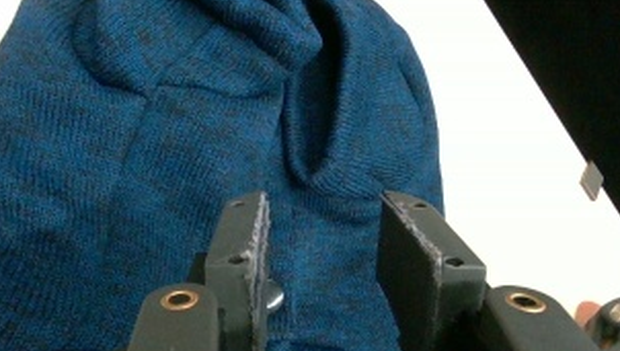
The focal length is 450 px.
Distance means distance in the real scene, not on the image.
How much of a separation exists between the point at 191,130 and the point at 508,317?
13.0cm

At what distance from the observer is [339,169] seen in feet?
0.62

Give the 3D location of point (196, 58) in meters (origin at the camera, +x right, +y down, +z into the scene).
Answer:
(-0.046, -0.046, 0.177)

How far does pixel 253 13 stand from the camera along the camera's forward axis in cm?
18.8

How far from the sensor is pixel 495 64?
385 millimetres

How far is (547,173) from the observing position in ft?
1.20

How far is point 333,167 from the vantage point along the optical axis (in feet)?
0.62

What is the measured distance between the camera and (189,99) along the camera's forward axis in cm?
17.1

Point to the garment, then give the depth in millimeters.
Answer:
(105, 161), 139 millimeters

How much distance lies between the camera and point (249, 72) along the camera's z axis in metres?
0.19

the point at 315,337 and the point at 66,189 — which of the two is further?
the point at 315,337

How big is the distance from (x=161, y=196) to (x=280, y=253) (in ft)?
0.16

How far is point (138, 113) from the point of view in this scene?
6.26 inches

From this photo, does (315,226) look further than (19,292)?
Yes

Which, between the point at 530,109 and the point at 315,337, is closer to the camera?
the point at 315,337

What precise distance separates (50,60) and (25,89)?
15 millimetres

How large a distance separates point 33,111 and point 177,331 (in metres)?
0.10

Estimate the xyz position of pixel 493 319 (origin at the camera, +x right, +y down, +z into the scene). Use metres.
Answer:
(0.027, 0.022, 0.067)
